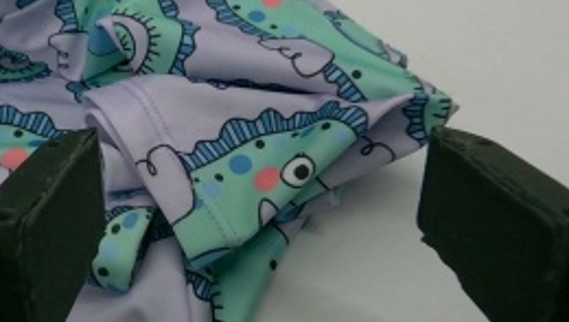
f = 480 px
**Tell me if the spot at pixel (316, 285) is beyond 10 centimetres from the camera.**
Yep

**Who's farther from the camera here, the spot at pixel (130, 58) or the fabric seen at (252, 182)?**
The spot at pixel (130, 58)

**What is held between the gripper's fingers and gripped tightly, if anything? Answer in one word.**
Nothing

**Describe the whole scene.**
A crumpled piece of lavender fabric printed with green cartoon dinosaurs lies on a pale surface. Two dark gripper fingers reach in from the left and right sides, set wide apart. The right side of the background is mostly plain and empty.

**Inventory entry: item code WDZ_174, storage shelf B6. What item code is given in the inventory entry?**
WDZ_174

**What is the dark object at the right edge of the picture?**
A black gripper finger

